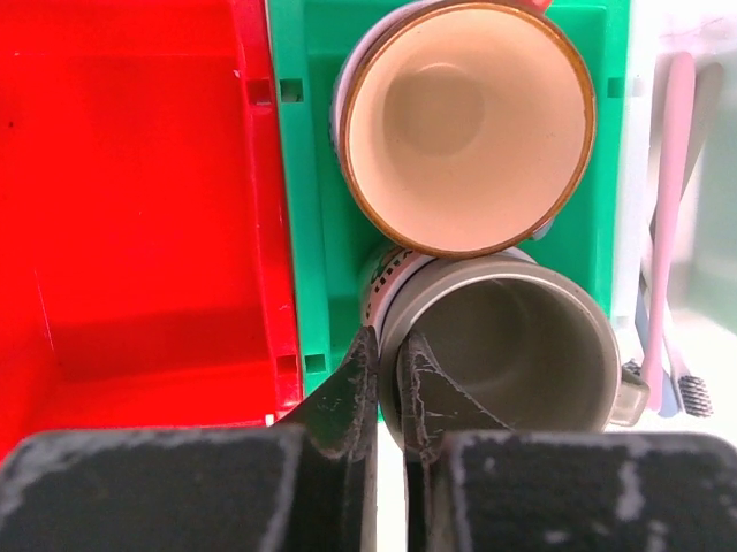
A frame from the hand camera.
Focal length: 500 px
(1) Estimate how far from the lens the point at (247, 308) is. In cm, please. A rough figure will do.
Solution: Its depth is about 24 cm.
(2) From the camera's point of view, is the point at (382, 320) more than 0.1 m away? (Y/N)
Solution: Y.
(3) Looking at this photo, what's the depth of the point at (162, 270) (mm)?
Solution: 231 mm from the camera.
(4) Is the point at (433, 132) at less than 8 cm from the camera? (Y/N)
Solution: N.
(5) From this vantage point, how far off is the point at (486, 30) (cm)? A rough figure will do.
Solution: Maybe 12 cm.
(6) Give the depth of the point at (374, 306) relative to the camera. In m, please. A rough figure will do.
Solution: Close to 0.15 m.
